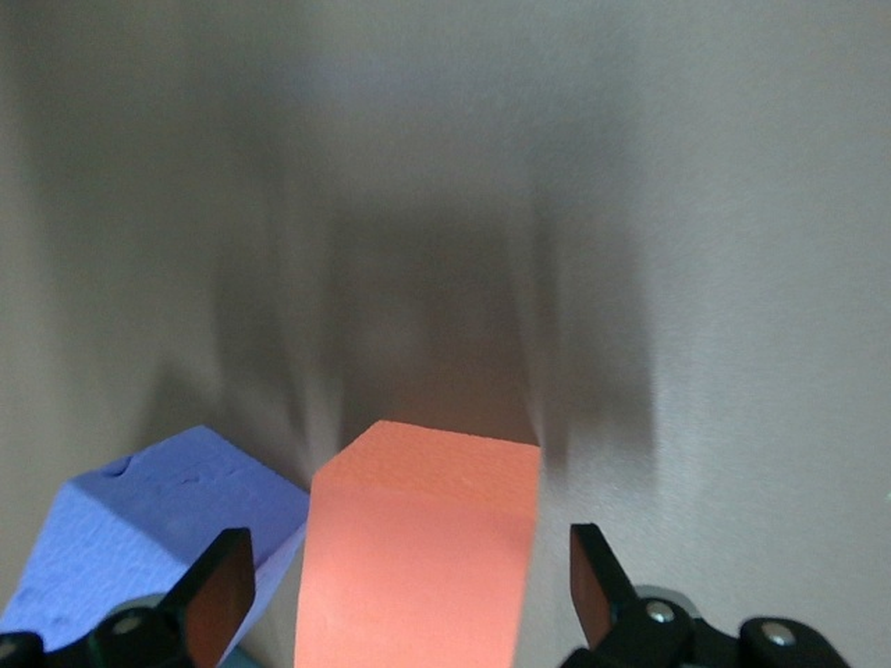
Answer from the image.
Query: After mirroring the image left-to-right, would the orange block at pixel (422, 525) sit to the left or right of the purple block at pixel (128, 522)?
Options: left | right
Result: left
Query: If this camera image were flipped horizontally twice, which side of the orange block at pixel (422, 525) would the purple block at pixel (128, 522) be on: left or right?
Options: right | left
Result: left
